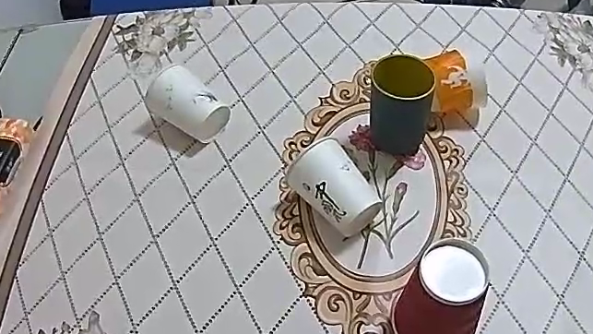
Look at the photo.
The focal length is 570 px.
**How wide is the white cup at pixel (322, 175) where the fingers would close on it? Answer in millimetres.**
Maybe 62 mm.

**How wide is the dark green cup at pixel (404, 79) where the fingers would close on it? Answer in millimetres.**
Maybe 65 mm.

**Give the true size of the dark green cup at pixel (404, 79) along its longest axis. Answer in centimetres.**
Somewhere around 11.4 cm.

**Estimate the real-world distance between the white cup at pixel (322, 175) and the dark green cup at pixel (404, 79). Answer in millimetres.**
Best guess: 148 mm.

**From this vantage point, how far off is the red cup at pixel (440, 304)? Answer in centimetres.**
Its depth is about 44.7 cm.

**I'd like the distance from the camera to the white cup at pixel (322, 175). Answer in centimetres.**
56.8 cm, roughly.

